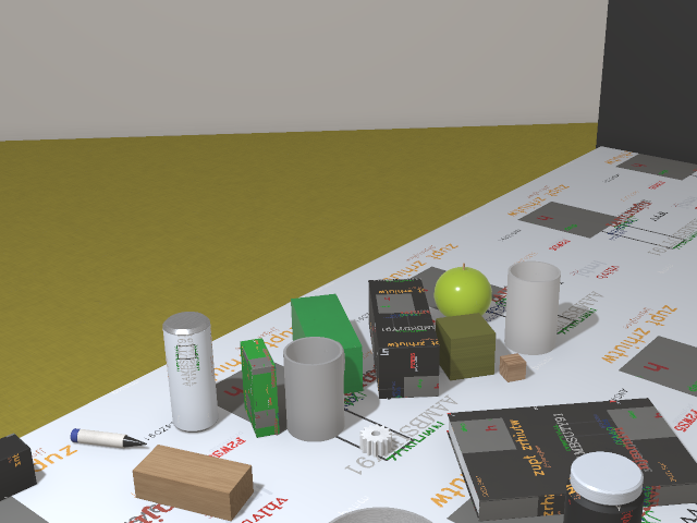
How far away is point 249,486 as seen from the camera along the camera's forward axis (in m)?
1.011

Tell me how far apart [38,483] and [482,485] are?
472mm

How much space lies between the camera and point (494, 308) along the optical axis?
1405 mm

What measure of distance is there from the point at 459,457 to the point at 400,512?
17.2 centimetres

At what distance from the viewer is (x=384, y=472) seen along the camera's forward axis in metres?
1.050

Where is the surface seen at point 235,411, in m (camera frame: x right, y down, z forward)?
(-0.135, 0.179, 1.167)

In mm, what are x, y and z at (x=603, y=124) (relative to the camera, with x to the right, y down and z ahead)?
(549, -294, 2097)

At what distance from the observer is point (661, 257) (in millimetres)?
1561

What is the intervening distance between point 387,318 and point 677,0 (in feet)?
3.530

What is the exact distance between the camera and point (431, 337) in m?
1.181

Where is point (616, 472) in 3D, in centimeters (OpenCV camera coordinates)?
(23.4, 18.3, 84.9)

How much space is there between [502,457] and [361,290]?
1.615ft

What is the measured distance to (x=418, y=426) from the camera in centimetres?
113.0

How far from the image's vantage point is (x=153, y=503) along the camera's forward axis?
39.65 inches

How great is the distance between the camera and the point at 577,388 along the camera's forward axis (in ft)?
3.938

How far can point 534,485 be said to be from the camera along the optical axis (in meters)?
0.984

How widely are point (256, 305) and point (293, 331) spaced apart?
4.921 feet
